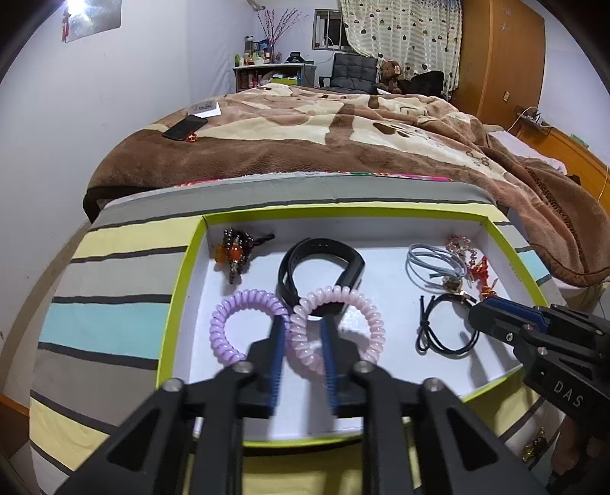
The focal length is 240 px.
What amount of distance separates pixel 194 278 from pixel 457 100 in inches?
100.32

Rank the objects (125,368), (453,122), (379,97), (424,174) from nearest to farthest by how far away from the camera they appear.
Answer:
(125,368) → (424,174) → (453,122) → (379,97)

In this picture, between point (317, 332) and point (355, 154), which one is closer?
point (317, 332)

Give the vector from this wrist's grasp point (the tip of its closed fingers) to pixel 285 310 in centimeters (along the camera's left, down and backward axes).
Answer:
(1.0, -0.4, -1.3)

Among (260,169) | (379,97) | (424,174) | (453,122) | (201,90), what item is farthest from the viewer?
(201,90)

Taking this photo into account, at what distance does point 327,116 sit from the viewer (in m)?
0.66

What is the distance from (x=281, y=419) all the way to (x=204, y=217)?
0.488 ft

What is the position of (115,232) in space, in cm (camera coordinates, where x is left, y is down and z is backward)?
(20.9, -3.3, -20.0)

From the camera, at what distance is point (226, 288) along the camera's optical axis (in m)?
0.16

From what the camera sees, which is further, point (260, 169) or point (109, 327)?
point (260, 169)

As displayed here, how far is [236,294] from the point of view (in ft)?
0.49

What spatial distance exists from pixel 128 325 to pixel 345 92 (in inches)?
83.24

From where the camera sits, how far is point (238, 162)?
0.43 metres

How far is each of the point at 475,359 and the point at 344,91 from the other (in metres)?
2.16

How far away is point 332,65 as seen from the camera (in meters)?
1.77

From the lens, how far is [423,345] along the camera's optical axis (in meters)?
0.13

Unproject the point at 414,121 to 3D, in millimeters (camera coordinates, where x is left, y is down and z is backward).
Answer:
(-482, -597, -784)

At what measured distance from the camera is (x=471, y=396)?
0.08 metres

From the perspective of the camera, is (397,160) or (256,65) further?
(256,65)

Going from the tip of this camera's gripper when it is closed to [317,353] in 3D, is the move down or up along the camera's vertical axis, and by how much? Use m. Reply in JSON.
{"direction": "down", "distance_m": 0.019}

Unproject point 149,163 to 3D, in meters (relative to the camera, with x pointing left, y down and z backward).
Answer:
(0.372, -0.240, -0.448)

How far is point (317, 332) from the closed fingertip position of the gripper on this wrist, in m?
0.02

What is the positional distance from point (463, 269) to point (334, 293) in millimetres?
132

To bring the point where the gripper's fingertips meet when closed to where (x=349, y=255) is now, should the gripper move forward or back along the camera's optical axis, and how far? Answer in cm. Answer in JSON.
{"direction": "forward", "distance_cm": 3.7}

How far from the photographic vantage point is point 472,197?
0.28 meters

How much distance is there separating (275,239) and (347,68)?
2.47 meters

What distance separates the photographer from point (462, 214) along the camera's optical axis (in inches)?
7.48
